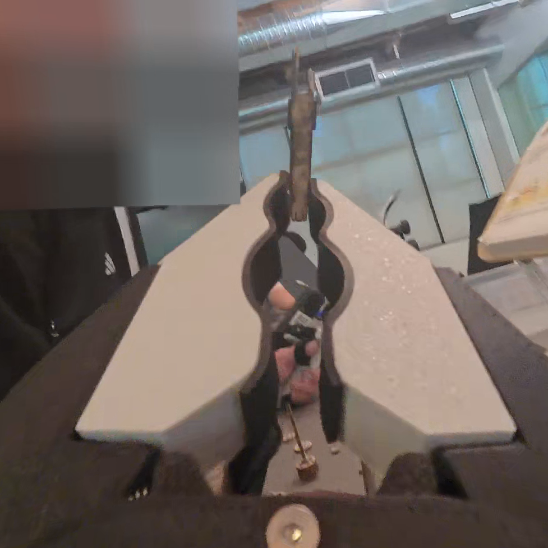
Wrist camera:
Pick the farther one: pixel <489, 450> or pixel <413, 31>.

pixel <413, 31>

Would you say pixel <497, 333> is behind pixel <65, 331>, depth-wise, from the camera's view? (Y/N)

N

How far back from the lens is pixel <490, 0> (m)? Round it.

3.69

